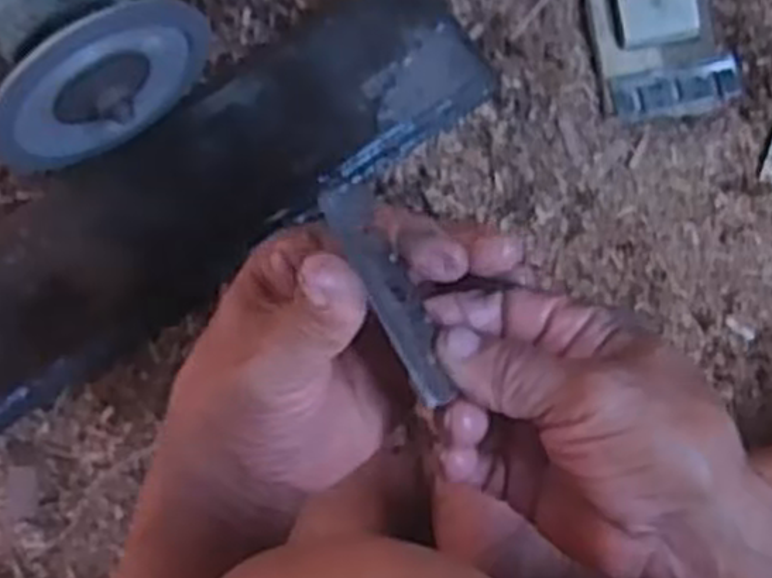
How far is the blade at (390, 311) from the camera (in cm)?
36.6
